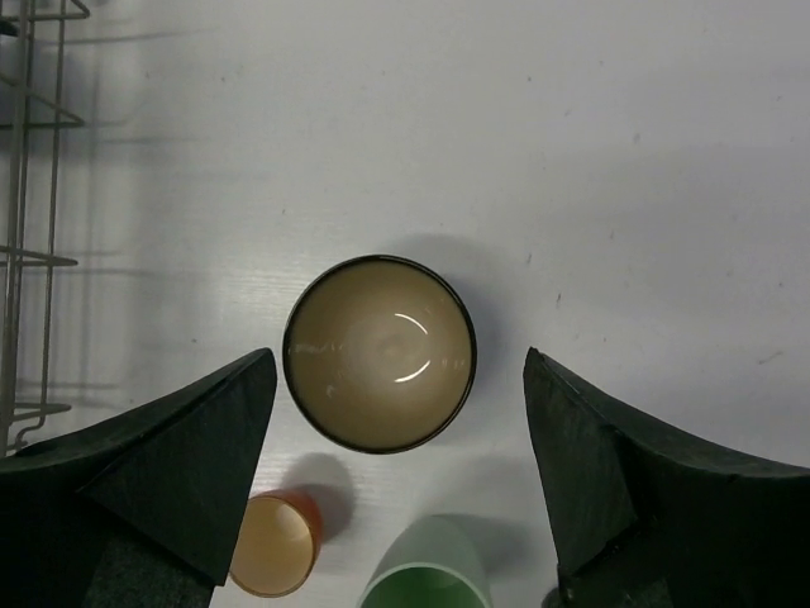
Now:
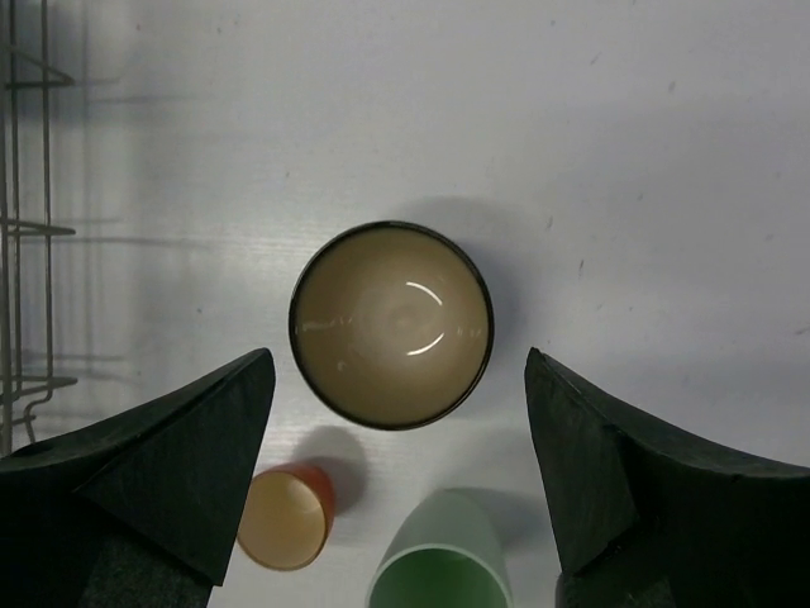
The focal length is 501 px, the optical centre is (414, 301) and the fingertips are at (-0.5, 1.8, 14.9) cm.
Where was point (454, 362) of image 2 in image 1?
[439, 391]
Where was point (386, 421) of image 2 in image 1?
[374, 445]
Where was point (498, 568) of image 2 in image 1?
[482, 589]
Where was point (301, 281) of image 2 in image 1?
[296, 310]
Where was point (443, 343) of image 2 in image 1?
[429, 372]
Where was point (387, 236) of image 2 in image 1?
[378, 269]
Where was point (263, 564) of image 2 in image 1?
[251, 591]
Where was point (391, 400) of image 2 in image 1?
[378, 425]
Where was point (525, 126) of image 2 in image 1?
[507, 170]
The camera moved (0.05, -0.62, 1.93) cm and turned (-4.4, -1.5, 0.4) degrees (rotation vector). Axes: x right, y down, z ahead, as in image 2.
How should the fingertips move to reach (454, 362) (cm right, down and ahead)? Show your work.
In image 1: (439, 391)
Lens distortion: small, but the parallax is too slight for a reliable depth
Estimated depth ≈ 32.9 cm
Right of the camera = (x − centre x) × depth / focal length = (454 − 414) × 32.9 / 501 = 2.6 cm
Down from the camera = (y − centre y) × depth / focal length = (362 − 301) × 32.9 / 501 = 4.0 cm
From the fingertips = (right, down, depth) − fingertips = (2.6, 4.0, 32.9) − (-0.5, 1.8, 14.9) = (3.1, 2.2, 18.0) cm
Would the fingertips close on that exact spot? no
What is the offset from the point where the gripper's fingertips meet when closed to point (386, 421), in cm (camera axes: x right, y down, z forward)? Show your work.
In image 1: (374, 445)
Lens distortion: small
With the camera's turn undone = (374, 445) rotated by (4.4, 1.5, -0.4) degrees = (389, 404)
Disparity in y = 404 − 421 = -17 px
Pixels from centre = 404 − 301 = 103 px
Depth = (focal length × move down − pixels from centre × move ahead) / disparity = (501 × (-0.62) − 103 × 1.93) / (-17) = (-310.62 − 198.79) / (-17) = -509.41 / (-17) = 30.0 cm
Right of the camera = (x − centre x) × depth / focal length = (386 − 414) × 30.0 / 501 = -1.7 cm
Down from the camera = (y − centre y) × depth / focal length = (421 − 301) × 30.0 / 501 = 7.2 cm
From the fingertips = (right, down, depth) − fingertips = (-1.7, 7.2, 30.0) − (-0.5, 1.8, 14.9) = (-1.2, 5.4, 15.1) cm
Would the fingertips close on that exact spot? no
